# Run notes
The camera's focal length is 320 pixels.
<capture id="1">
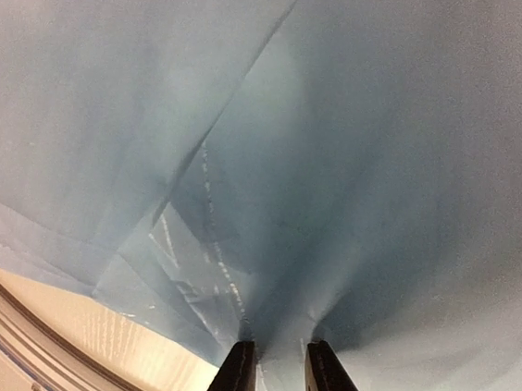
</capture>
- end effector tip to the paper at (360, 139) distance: 7.0 centimeters
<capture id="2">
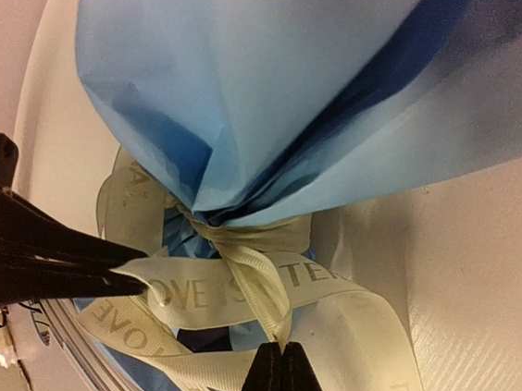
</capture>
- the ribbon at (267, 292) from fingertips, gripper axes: left: 0.6 centimeters; up: 1.6 centimeters; forward: 1.3 centimeters
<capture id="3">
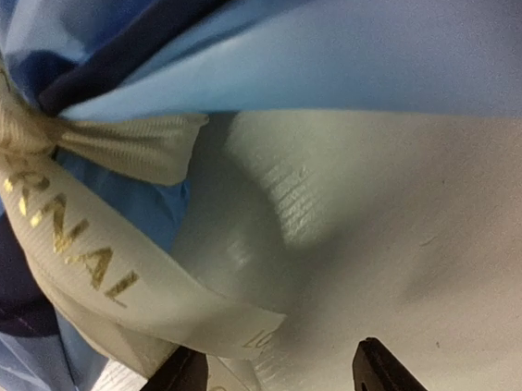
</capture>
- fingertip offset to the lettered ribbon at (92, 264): left: 4.0 centimeters; up: 5.0 centimeters; back: 1.7 centimeters
